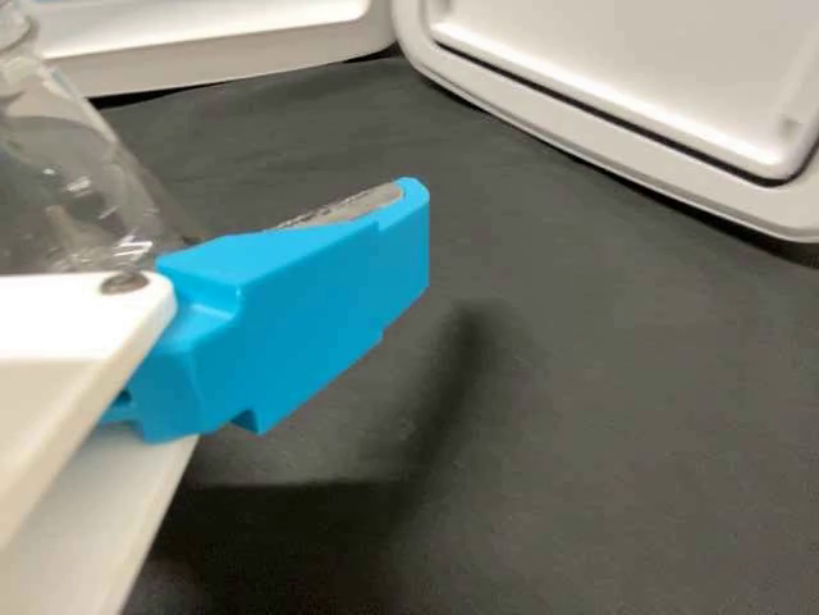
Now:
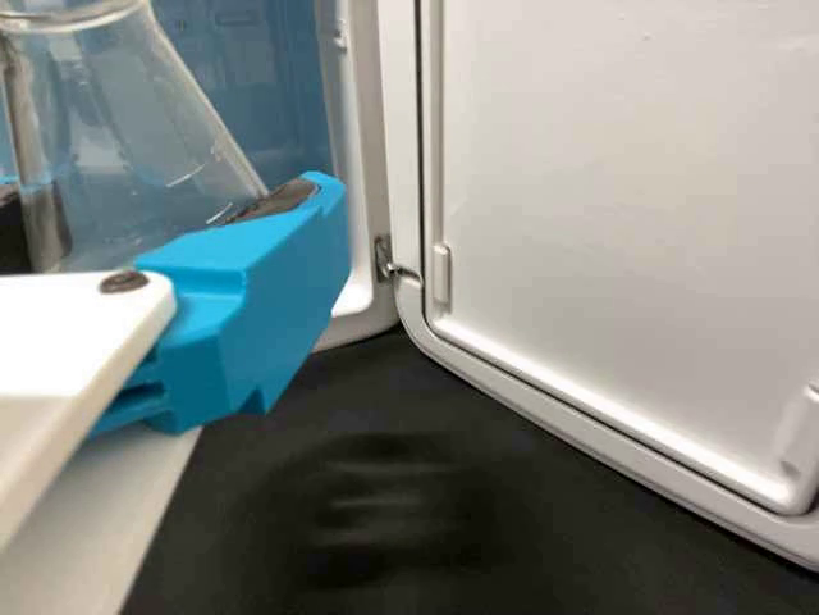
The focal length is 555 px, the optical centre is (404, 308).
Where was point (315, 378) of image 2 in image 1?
[305, 94]
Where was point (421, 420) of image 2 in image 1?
[413, 132]
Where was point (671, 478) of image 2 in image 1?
[662, 165]
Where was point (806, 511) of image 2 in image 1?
[799, 172]
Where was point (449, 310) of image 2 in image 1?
[452, 9]
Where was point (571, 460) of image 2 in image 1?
[563, 165]
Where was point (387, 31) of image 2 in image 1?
out of view
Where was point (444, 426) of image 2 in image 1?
[437, 136]
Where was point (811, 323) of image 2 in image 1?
out of view
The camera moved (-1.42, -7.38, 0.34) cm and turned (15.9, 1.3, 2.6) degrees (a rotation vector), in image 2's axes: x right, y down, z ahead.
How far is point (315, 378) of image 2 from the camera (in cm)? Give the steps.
In image 1: (305, 94)
Lens distortion: small
Without the rotation = (305, 94) rotated by (-15.9, -1.3, -2.6) degrees = (293, 262)
Shift in y = 262 − 378 = -116 px
Pixels from centre = 262 − 308 = -46 px
Depth = (focal length × move down − pixels from centre × move ahead) / shift = (555 × (-7.38) − (-46) × 0.34) / (-116) = (-4095.9 − (-15.64)) / (-116) = -4080.26 / (-116) = 35.2 cm
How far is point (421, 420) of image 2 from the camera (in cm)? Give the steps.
In image 1: (413, 132)
Lens distortion: small
Without the rotation = (413, 132) rotated by (-15.9, -1.3, -2.6) degrees = (396, 292)
Shift in y = 292 − 420 = -128 px
Pixels from centre = 292 − 308 = -16 px
Depth = (focal length × move down − pixels from centre × move ahead) / shift = (555 × (-7.38) − (-16) × 0.34) / (-128) = (-4095.9 − (-5.44)) / (-128) = -4090.46 / (-128) = 32.0 cm
